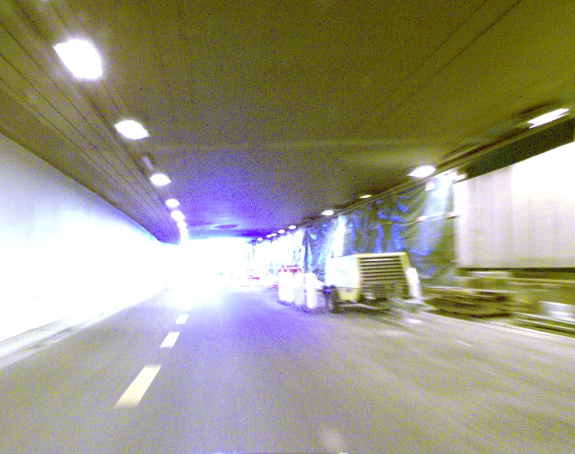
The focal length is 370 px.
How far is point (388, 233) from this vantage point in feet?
53.9

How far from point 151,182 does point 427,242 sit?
920cm

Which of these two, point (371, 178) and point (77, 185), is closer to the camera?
point (77, 185)

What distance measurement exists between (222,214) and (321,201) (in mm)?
5568

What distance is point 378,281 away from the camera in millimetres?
10142

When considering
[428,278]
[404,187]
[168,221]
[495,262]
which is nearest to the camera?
[495,262]

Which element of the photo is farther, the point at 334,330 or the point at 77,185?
the point at 77,185

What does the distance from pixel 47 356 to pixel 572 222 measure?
10.8 meters

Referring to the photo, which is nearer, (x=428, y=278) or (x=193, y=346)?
(x=193, y=346)

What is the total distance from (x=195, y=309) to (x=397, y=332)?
7768 millimetres

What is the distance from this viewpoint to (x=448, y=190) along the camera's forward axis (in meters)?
12.8

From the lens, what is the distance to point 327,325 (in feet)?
31.5

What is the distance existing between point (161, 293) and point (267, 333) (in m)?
14.6

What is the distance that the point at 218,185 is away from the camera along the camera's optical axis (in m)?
12.8

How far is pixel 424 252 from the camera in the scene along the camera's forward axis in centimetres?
1353

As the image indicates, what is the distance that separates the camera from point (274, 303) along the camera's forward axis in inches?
593

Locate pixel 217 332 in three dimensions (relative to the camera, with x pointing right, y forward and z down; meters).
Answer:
(-1.77, 8.74, 2.59)

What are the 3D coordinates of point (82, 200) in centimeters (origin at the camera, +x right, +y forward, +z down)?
(-703, 1179, -96)

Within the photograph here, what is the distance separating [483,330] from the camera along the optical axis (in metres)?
8.66

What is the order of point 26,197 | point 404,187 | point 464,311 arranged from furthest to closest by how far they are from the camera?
1. point 404,187
2. point 464,311
3. point 26,197

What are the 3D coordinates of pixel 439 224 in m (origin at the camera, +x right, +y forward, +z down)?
(4.59, 12.95, 0.01)

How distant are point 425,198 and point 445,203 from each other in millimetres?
1175

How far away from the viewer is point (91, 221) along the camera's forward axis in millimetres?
12689
